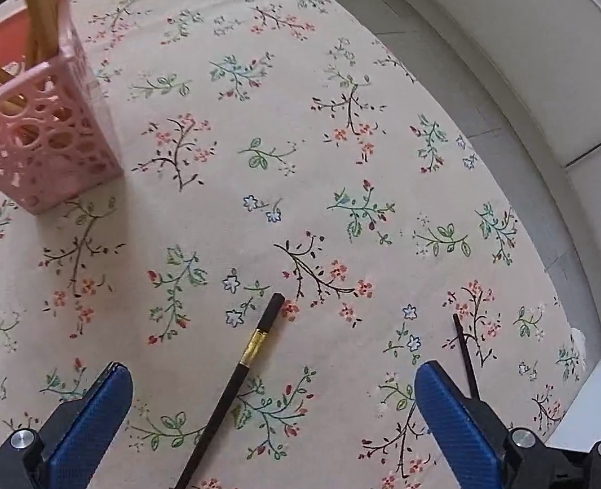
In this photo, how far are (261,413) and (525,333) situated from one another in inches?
7.63

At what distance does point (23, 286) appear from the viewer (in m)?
0.158

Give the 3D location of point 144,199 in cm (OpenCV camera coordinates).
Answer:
(-9.0, -2.7, 18.7)

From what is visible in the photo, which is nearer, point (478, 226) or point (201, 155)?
point (201, 155)

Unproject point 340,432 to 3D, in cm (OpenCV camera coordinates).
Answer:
(2.3, 10.2, 17.0)

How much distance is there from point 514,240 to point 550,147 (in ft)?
1.654

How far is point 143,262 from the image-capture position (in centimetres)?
17.7

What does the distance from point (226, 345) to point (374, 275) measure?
0.304 ft

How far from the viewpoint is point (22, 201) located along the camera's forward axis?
15.2 centimetres

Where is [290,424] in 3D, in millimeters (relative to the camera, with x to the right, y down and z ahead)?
(-4, 95, 167)

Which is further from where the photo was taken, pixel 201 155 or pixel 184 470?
pixel 201 155

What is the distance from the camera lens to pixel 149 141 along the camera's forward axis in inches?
7.79

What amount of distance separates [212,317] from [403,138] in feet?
0.578

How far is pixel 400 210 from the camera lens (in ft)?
0.708

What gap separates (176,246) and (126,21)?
0.215 m

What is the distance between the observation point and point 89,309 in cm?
16.3

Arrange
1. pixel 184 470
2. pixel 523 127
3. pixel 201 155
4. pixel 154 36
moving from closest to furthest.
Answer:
pixel 184 470
pixel 201 155
pixel 154 36
pixel 523 127

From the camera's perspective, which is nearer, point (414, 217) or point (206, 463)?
point (206, 463)

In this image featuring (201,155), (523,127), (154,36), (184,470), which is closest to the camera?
(184,470)

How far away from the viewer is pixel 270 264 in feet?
0.622

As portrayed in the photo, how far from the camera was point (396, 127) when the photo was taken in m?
0.236

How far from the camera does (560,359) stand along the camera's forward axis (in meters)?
0.212

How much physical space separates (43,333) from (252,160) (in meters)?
0.163
